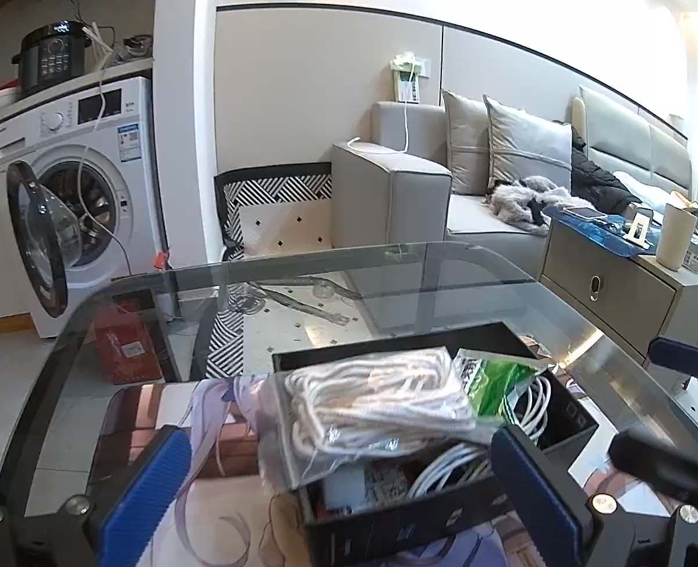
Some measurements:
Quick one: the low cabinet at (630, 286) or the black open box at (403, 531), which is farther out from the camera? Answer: the low cabinet
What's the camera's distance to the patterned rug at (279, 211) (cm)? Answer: ~163.6 centimeters
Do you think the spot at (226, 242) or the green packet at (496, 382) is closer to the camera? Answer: the green packet at (496, 382)
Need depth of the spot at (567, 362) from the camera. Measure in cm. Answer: ~33.3 centimeters
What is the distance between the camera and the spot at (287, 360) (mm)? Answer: ~223 millimeters
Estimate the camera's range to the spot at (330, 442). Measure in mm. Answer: ~150 millimeters
